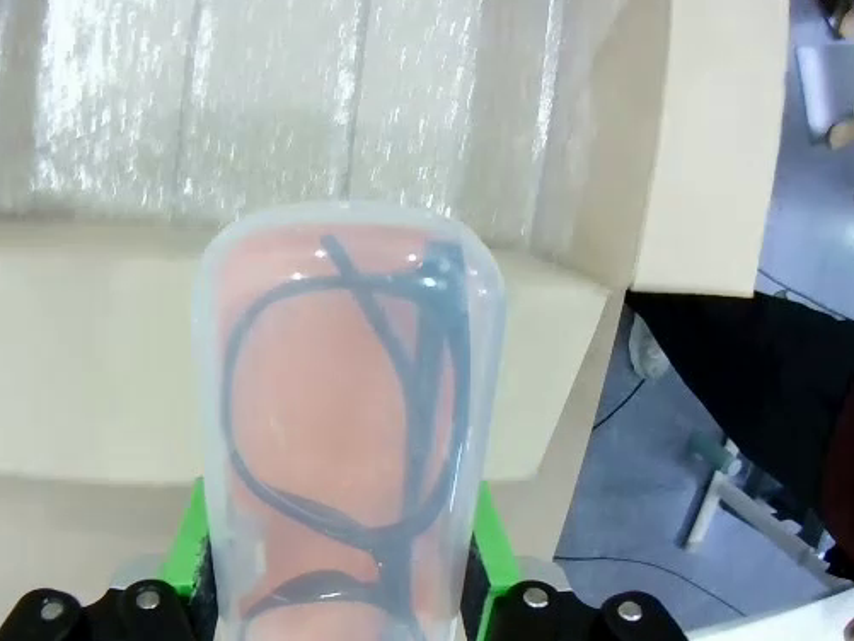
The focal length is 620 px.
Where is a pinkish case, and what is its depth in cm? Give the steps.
Pixel: (353, 449)
Edge pixels: (205, 467), (483, 467)
Size in the image = 483 - 205 = 278 px
Physical size ~ 5.4 cm
Depth = focal length * physical size / size in the image = 620 * 5.4 / 278 = 12.0 cm
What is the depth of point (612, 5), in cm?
28.0
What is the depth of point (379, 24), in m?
0.315
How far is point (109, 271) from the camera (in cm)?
24.9
